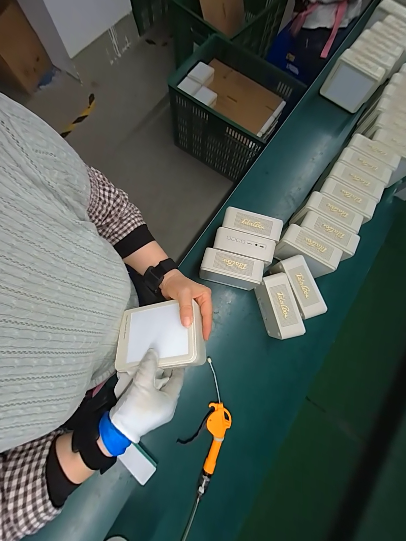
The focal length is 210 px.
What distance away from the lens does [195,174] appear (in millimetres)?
1597

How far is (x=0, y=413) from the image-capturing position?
182 mm

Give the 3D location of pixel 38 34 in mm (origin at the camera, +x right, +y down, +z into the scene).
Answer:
(-1120, -1604, 1444)

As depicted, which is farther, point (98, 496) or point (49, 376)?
point (98, 496)

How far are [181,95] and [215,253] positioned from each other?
1.147m

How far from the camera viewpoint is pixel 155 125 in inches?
65.38

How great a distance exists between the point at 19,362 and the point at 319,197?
0.612m

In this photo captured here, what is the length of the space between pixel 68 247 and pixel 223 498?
1.976 feet

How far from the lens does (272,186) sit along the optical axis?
2.103 ft

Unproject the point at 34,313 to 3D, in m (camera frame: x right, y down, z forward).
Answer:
(-0.149, 0.038, 0.188)

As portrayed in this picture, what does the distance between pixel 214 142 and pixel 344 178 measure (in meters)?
1.016

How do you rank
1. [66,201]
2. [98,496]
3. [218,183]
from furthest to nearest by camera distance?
[218,183]
[98,496]
[66,201]

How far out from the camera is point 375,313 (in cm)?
49.0

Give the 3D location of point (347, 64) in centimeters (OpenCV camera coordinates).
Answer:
(43.0, -61.5, 63.2)

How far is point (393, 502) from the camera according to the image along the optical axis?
54.2 cm

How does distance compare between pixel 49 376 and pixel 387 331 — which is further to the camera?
pixel 387 331

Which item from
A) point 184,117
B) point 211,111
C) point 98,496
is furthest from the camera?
point 184,117

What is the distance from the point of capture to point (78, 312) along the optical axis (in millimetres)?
232

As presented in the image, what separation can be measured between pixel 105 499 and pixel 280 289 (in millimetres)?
587

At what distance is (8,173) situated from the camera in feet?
0.557

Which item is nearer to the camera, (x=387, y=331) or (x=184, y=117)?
(x=387, y=331)

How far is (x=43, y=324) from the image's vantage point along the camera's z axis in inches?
7.81

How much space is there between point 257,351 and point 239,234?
0.295 metres
